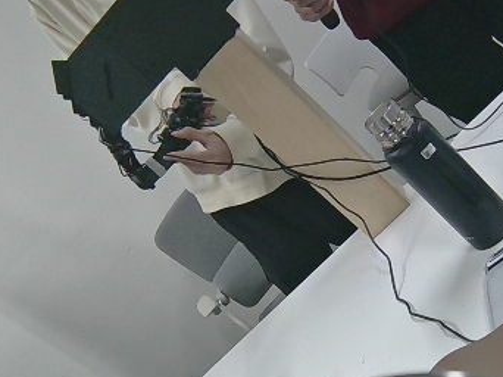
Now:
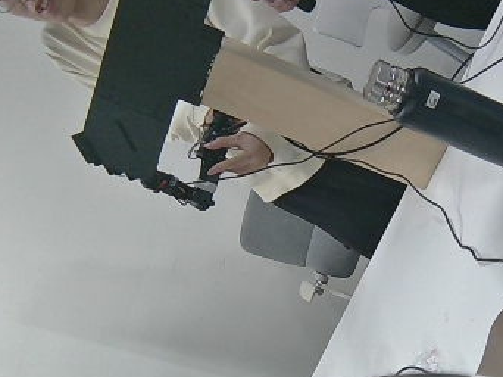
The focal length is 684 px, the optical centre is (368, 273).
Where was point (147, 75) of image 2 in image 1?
[154, 32]
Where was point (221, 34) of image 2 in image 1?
[237, 25]
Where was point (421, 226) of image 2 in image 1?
[360, 270]
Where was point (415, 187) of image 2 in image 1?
[369, 232]
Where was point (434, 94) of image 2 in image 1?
[431, 147]
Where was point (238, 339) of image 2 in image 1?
[114, 333]
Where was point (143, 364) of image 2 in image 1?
[3, 325]
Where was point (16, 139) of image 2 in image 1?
out of view
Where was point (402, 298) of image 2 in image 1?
[319, 331]
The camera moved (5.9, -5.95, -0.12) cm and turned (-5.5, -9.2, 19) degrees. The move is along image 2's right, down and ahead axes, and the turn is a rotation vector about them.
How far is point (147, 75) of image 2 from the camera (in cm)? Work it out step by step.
Same point in image 1: (154, 32)
Lens distortion: small
Corrected for the turn = (154, 32) rotated by (5.5, 9.2, -19) degrees = (187, 35)
Parallax in x = 187 − 147 = 40 px
Pixels from centre = 187 − 368 = -181 px
Depth = (focal length × move right − pixels from centre × move ahead) ÷ parallax = (684 × 5.9 − (-181) × (-0.12)) ÷ 40 = (4035.6 − 21.72) ÷ 40 = 4013.88 ÷ 40 = 100.3 cm
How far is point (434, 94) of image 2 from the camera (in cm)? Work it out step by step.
Same point in image 1: (431, 147)
Lens distortion: small
Corrected for the turn = (431, 147) rotated by (5.5, 9.2, -19) degrees = (487, 42)
Parallax in x = 487 − 434 = 53 px
Pixels from centre = 487 − 368 = 119 px
Depth = (focal length × move right − pixels from centre × move ahead) ÷ parallax = (684 × 5.9 − 119 × (-0.12)) ÷ 53 = (4035.6 − (-14.28)) ÷ 53 = 4049.88 ÷ 53 = 76.4 cm
